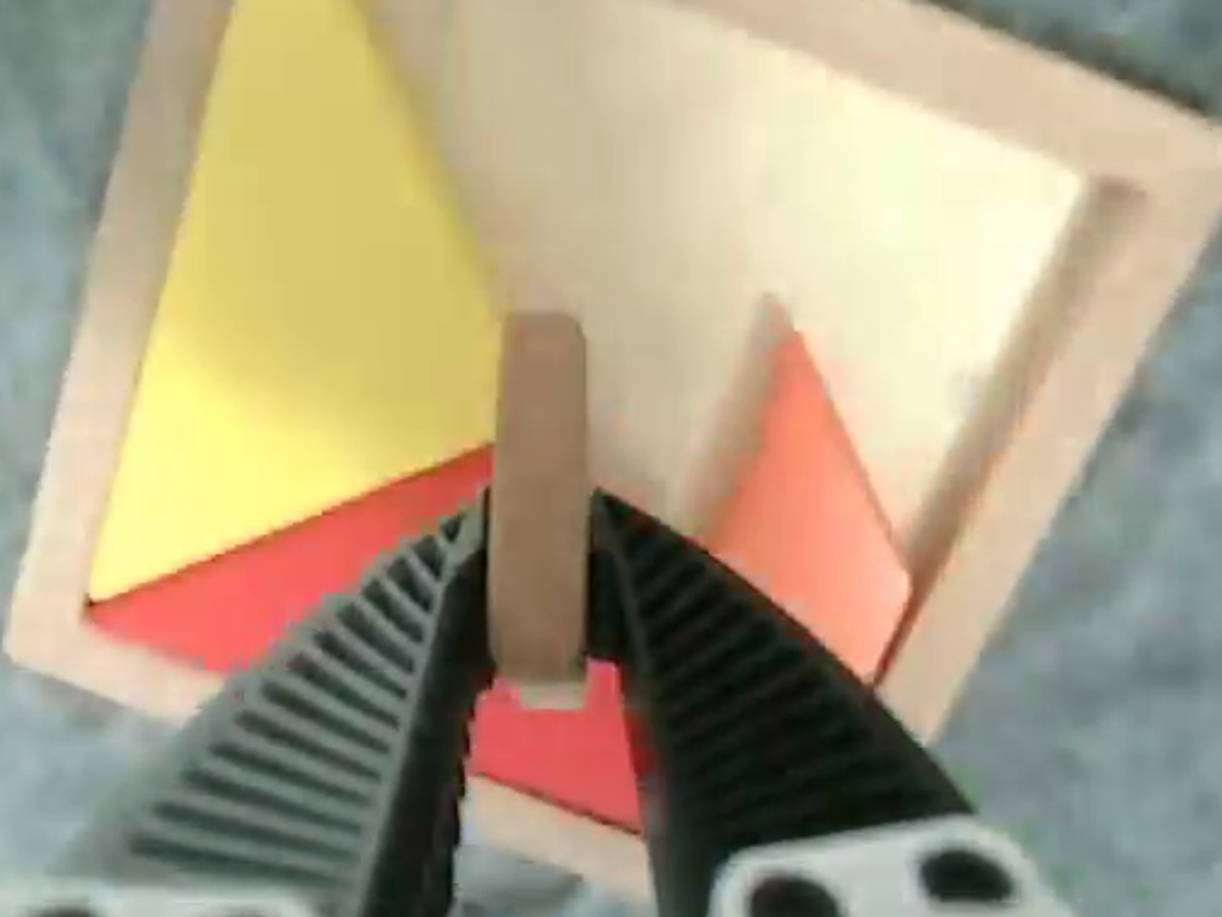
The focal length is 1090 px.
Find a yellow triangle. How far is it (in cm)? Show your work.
Position in the image: (323, 349)
Edges: (179, 226), (489, 303)
Size in pixels = sqrt((489 - 179)^2 + (303 - 226)^2) = 319 px
Actual size: about 3.8 cm
Depth = focal length * actual size / size in pixels = 1090 * 3.8 / 319 = 13.0 cm
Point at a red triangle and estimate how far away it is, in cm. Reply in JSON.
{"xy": [214, 615], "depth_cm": 14.7}
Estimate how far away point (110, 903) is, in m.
0.071
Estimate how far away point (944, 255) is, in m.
0.123
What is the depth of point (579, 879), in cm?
15.8
